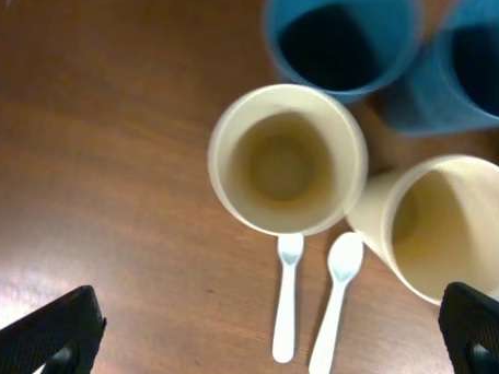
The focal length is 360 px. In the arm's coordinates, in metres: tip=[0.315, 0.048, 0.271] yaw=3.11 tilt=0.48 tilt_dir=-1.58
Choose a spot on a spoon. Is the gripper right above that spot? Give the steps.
Spoon: pixel (345, 258)
Going straight down, the gripper lands at: (275, 234)
Offset right in the image ≈ 0.072 m
Offset up in the image ≈ -0.043 m
Image right, in the arm's axes = (cos(yaw), sin(yaw)) = (cos(3.11), sin(3.11)) = (-1.000, 0.032)
Image up, in the arm's axes = (-sin(yaw), cos(yaw)) = (-0.032, -1.000)
Move = offset right × image right + offset up × image up = 0.072 × (-1.000, 0.032) + (-0.043) × (-0.032, -1.000) = (-0.071, 0.045) m
New position = tip + move = (0.315, 0.048) + (-0.071, 0.045) = (0.244, 0.093) m
Length of the move = √((-0.071)² + 0.045²) = 0.084 m
Lined up (within 0.02 m)? 0.084 ≥ 0.02, so no
